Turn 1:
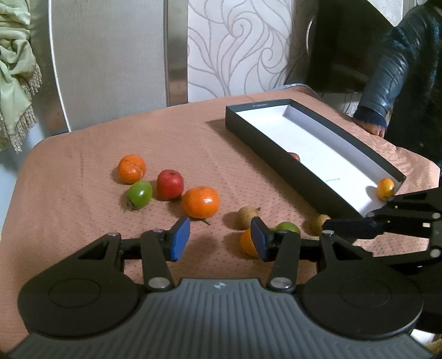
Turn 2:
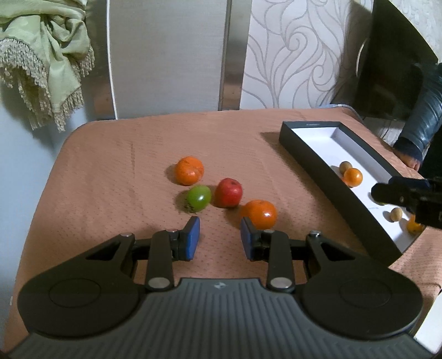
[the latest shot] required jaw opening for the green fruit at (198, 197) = 36 mm
